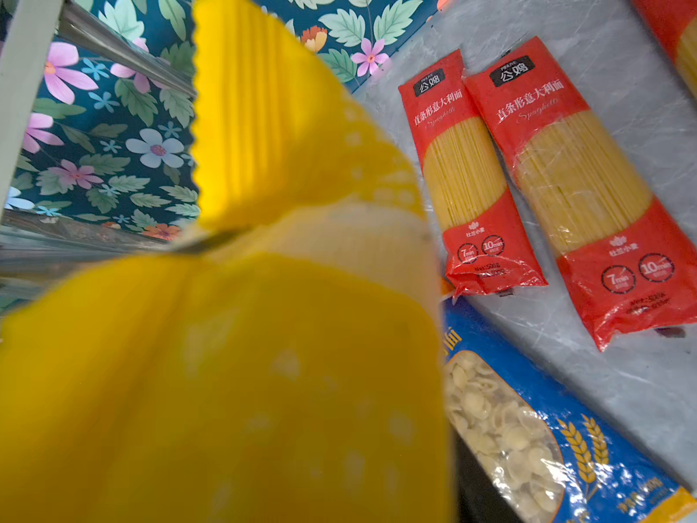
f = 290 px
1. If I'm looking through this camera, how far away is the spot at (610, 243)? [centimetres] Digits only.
23.2
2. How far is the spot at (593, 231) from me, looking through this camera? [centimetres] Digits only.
24.0
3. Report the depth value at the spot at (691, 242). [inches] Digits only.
8.6
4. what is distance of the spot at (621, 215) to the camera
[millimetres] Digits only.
232
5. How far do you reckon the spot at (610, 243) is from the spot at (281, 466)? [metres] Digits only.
0.296
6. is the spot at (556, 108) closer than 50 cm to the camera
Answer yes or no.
Yes.
